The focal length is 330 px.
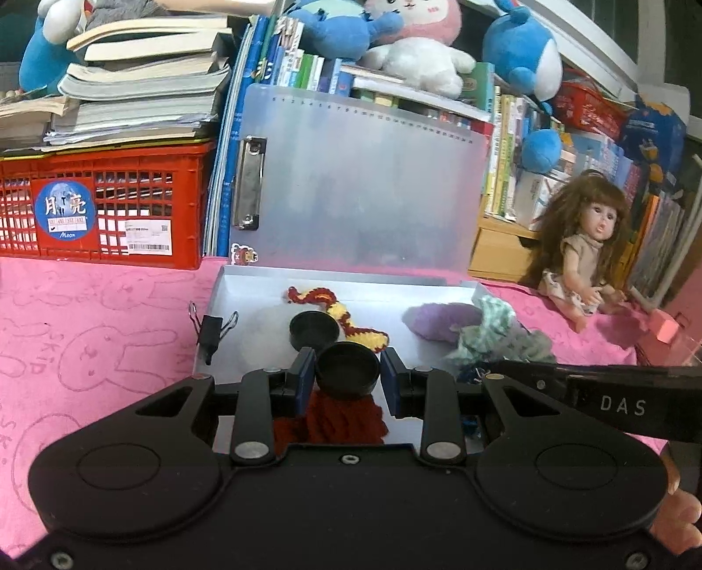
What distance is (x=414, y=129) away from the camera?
0.37m

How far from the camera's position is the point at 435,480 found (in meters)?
0.05

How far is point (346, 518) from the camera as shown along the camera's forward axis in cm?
4.2

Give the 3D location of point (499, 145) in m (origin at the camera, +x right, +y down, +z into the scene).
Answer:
(0.250, -0.220, 0.477)

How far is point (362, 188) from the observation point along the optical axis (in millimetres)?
381

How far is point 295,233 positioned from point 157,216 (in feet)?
0.53

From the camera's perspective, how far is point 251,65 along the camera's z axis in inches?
11.34

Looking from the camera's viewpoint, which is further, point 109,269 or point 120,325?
point 109,269

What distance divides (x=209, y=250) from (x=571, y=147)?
0.63 metres

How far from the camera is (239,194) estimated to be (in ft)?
1.06

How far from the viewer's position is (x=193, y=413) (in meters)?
0.07

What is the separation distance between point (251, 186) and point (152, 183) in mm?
115

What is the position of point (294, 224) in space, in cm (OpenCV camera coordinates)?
(-6.3, -5.9, 36.5)

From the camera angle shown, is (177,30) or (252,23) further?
(252,23)

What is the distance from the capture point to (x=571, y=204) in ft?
1.41

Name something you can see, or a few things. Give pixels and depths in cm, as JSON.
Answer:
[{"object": "black binder clip", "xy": [213, 331], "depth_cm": 21.8}, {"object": "open translucent file box", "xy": [228, 284], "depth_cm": 30.6}, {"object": "red crate", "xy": [105, 206], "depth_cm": 29.5}, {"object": "black round cap", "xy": [349, 370], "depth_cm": 15.7}]

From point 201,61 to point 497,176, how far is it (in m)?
0.48

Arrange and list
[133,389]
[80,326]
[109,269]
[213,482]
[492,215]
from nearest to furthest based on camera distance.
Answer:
[213,482] < [133,389] < [80,326] < [109,269] < [492,215]
